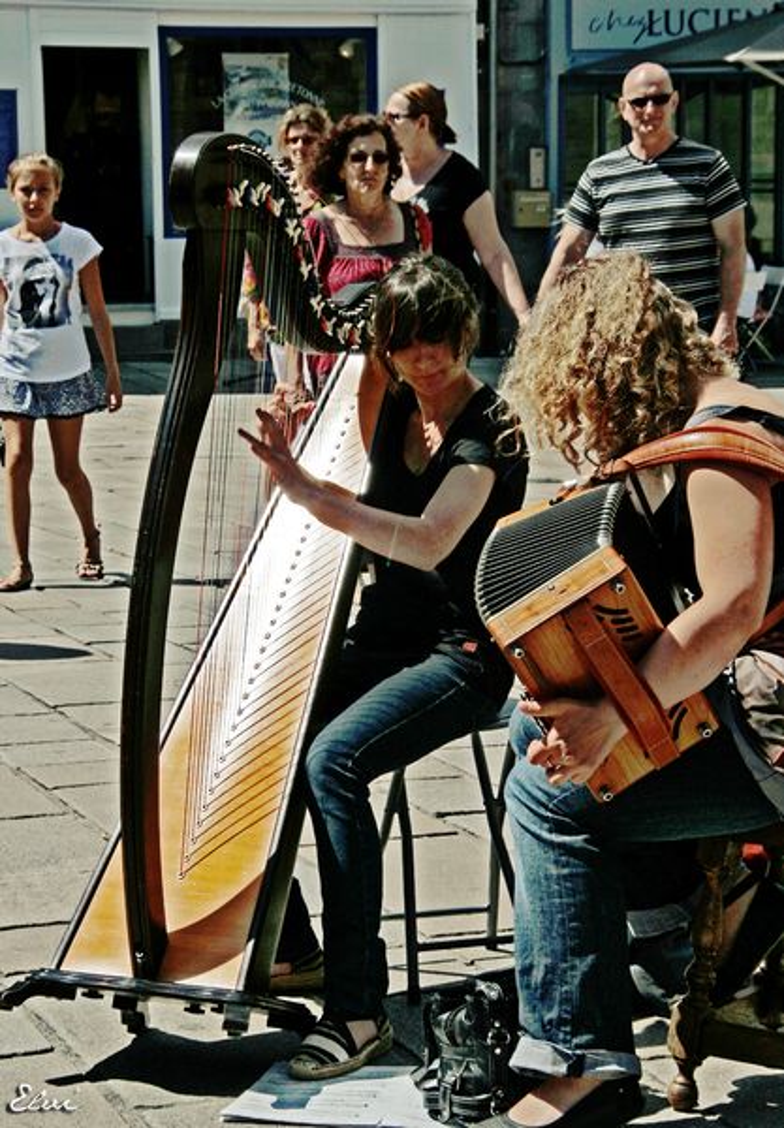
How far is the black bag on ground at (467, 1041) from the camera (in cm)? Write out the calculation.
Edge pixels: (464, 981), (464, 1127)
True size ≈ 24.2 cm
Apparent size = 1127 − 981 = 146 px
Focal length ≈ 2170 px
Depth = focal length × true size ÷ apparent size = 2170 × 24.2 ÷ 146 = 359.7 cm
